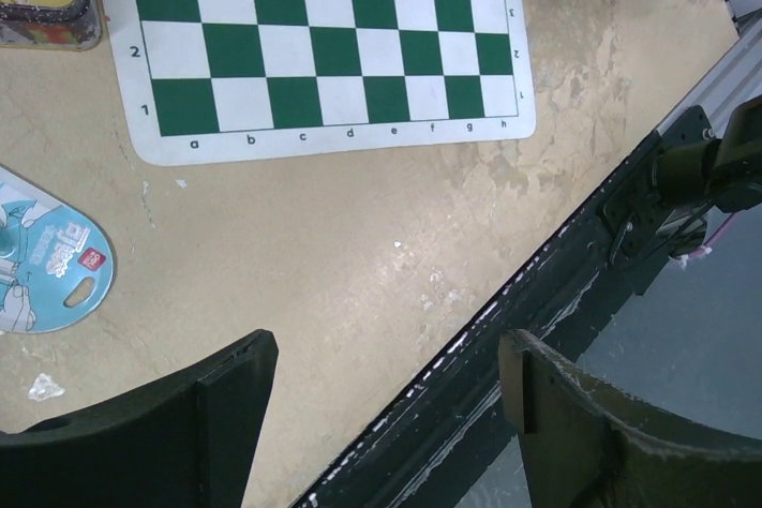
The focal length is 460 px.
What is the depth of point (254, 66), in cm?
32.7
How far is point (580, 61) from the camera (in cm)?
46.1
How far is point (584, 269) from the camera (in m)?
0.47
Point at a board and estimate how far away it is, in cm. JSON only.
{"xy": [260, 79], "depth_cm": 33.0}
